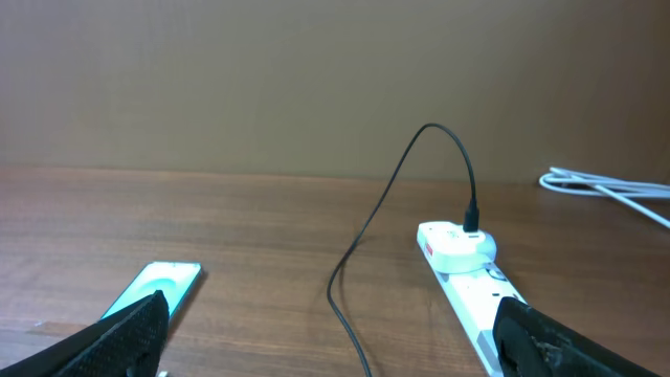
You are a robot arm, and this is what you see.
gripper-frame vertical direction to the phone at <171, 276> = Down
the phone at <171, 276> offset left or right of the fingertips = Left by 180 mm
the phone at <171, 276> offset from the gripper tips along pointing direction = 227 mm
